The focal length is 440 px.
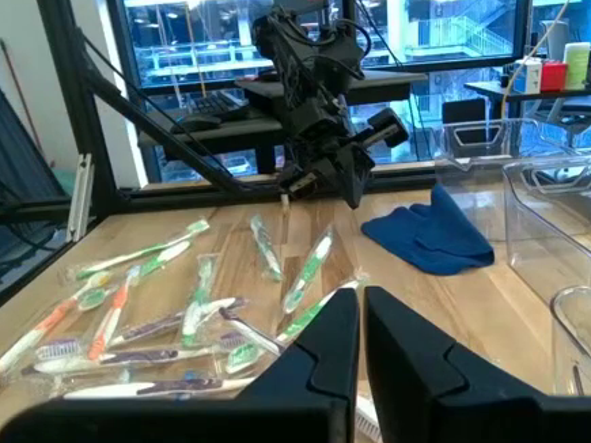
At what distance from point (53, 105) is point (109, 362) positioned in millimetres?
3226

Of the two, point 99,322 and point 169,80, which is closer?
point 99,322

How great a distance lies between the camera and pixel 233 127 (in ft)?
3.731

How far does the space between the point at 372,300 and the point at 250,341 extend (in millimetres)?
280

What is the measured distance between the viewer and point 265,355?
0.346 meters

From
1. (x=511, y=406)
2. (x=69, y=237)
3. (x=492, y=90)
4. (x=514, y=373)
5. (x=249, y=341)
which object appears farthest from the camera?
(x=492, y=90)

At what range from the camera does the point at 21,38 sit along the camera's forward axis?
293.1 centimetres

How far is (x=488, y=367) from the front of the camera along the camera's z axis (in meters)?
0.064

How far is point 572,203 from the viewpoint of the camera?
50.6 centimetres

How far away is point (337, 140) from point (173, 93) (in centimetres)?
330.8

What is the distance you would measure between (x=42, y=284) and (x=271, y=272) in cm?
27.3

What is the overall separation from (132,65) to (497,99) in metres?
2.635

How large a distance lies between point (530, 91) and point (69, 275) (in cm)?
245.2

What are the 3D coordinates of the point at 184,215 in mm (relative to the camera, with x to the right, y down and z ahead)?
(-180, -10, 733)

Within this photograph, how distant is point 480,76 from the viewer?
3.500 meters

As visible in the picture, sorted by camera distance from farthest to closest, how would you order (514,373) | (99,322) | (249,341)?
(99,322), (249,341), (514,373)

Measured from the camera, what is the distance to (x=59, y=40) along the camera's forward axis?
2.163ft

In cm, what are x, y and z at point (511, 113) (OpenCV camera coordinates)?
(134.4, -67.1, 265.3)

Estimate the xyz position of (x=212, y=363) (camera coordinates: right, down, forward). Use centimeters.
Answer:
(-6.7, 11.6, 36.3)

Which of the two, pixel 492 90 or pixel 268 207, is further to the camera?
pixel 492 90

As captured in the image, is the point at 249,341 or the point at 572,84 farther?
the point at 572,84

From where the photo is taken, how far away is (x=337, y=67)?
558 mm

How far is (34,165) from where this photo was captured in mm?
2868
